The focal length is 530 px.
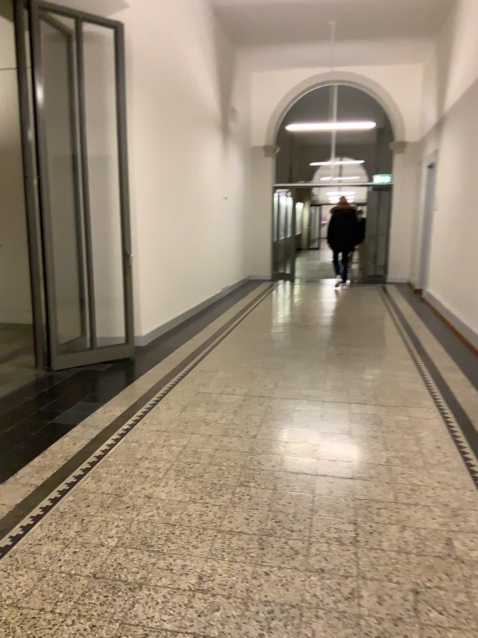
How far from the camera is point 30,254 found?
462 cm

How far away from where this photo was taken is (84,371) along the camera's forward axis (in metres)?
4.75

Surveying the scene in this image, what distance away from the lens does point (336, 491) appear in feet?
8.82

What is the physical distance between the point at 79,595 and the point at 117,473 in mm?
944

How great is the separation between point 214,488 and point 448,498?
1.16 metres

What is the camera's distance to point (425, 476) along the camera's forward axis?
2848mm

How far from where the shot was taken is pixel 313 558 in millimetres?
2160

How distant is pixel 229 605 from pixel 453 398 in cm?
277

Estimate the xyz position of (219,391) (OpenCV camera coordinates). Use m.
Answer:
(-0.15, 0.63, 4.24)

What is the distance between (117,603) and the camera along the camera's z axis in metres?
1.90

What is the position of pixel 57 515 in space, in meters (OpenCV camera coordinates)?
(-0.84, 0.94, 2.45)

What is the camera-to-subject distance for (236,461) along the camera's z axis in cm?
303

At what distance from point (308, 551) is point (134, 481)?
103cm

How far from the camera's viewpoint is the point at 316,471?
2.90m

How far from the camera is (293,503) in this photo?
101 inches

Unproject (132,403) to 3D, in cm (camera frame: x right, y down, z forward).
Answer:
(-79, 68, 393)

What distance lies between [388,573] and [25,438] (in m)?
2.27

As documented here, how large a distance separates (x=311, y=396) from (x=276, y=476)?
4.38 ft
